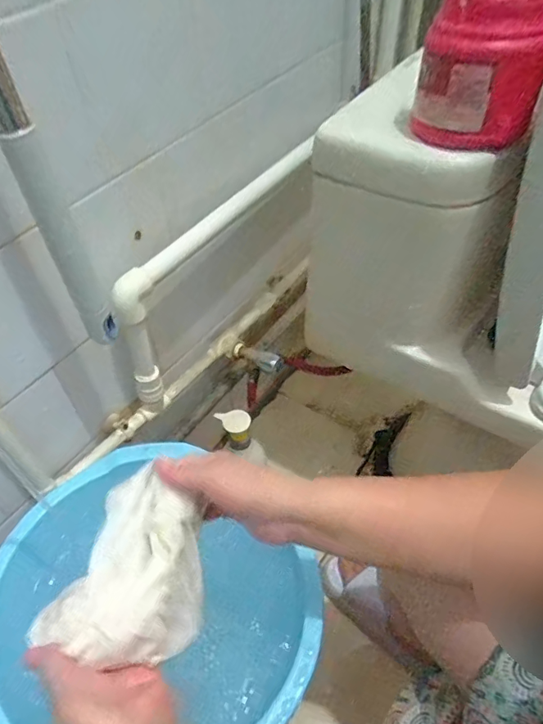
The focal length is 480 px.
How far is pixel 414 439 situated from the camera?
1.035 meters

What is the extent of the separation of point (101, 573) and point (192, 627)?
0.086 metres

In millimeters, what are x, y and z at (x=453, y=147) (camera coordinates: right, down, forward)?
(155, -179, 460)

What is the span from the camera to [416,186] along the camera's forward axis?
48.4 centimetres

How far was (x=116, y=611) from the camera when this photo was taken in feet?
1.058

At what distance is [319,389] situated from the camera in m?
1.104

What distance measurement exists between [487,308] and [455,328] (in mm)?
42

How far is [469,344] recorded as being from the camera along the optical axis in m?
0.626

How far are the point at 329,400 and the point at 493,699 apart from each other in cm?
76.7

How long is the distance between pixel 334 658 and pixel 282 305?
600 mm

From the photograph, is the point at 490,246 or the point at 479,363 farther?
the point at 479,363

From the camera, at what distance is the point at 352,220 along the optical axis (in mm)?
561

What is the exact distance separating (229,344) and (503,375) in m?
0.401

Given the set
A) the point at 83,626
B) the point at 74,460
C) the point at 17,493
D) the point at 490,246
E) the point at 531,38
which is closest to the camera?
the point at 83,626

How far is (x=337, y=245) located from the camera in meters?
0.605

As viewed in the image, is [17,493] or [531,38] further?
[17,493]

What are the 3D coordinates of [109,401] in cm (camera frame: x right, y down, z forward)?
(-23.4, 6.0, 67.8)

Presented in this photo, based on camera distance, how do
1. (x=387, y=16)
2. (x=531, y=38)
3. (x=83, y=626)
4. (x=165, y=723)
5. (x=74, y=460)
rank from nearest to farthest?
1. (x=165, y=723)
2. (x=83, y=626)
3. (x=531, y=38)
4. (x=74, y=460)
5. (x=387, y=16)

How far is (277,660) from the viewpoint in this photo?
461 millimetres

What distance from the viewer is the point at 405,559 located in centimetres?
33.9

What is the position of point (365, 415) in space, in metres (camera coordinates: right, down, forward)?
(0.201, 0.122, 1.047)

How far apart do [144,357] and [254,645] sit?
37.4cm
